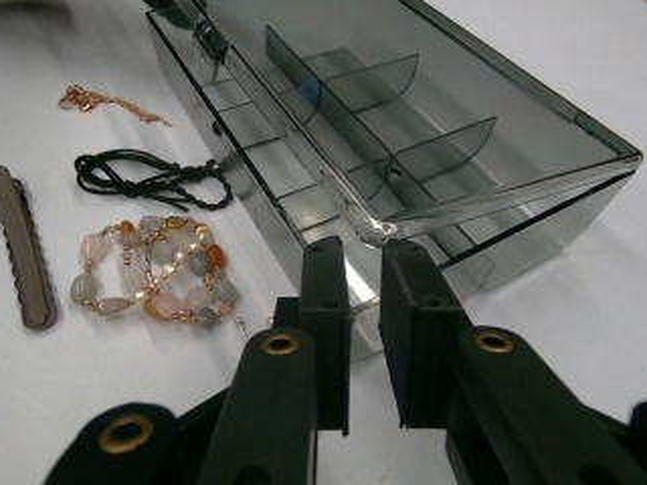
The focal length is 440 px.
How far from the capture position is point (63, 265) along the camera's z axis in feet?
0.556

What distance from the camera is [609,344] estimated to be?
162 mm

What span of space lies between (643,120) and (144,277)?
0.918ft

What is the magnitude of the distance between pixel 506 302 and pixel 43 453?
165mm

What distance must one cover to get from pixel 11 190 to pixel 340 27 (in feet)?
0.639

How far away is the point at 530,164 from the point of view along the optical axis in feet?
0.629

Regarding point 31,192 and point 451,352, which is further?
point 31,192

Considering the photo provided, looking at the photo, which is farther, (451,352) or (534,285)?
(534,285)

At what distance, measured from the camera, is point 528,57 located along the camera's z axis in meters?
0.288

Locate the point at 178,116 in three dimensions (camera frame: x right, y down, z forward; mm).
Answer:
(-75, -66, 229)

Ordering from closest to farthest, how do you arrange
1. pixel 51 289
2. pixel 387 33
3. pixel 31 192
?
pixel 51 289
pixel 31 192
pixel 387 33

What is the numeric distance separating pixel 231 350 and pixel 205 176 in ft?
0.282

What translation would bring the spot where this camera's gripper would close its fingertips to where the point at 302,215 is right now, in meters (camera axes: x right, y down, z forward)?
(-0.018, -0.018, 0.079)

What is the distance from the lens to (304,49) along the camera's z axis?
262 mm

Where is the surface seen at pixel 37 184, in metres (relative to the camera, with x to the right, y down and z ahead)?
(-0.127, -0.026, 0.194)

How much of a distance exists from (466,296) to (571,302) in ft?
0.158

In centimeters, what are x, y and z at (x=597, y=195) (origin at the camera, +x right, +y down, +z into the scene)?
(9.1, -1.6, 14.5)

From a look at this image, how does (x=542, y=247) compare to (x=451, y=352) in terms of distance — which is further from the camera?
(x=542, y=247)

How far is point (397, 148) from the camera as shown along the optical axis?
0.221 m

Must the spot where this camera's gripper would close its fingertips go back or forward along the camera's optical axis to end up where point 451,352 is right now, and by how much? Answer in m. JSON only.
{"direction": "back", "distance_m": 0.039}

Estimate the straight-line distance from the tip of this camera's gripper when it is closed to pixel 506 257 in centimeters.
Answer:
6.4

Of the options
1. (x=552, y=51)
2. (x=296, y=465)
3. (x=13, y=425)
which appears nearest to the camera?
(x=296, y=465)

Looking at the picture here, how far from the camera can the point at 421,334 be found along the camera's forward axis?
74mm

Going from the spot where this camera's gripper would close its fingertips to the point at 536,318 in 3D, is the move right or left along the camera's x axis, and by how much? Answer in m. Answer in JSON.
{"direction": "right", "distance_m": 0.072}

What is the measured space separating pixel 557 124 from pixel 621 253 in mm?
65

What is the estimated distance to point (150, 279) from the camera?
158 millimetres

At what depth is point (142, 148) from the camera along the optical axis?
213 mm
